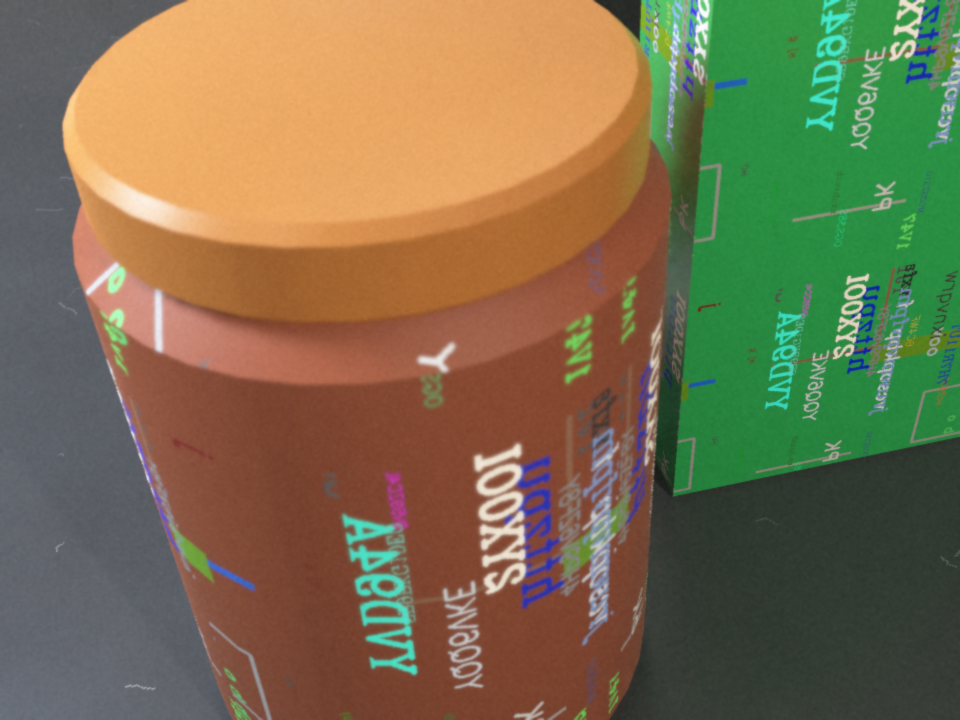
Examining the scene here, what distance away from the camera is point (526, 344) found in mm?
147

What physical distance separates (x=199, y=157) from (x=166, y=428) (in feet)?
0.13

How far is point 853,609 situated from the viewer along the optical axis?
245mm

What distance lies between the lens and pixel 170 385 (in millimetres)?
154

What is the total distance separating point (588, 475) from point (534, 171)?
51mm

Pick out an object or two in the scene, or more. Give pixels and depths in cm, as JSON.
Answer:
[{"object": "jar", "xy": [387, 342], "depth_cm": 14.4}]

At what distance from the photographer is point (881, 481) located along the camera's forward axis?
272 millimetres

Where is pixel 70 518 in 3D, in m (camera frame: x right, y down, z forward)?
(-0.097, 0.038, 0.277)

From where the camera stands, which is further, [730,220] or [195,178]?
[730,220]

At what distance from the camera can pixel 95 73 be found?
167 mm

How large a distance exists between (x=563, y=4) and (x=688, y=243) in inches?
2.61

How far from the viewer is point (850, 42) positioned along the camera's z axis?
0.20 meters

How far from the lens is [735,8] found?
0.20 metres

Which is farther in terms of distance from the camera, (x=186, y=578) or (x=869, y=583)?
(x=869, y=583)

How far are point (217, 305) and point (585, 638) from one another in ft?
0.29

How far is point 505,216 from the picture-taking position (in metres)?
0.14

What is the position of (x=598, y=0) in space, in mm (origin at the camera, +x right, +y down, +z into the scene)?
(34, -104, 339)

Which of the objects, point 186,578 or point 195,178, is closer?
point 195,178
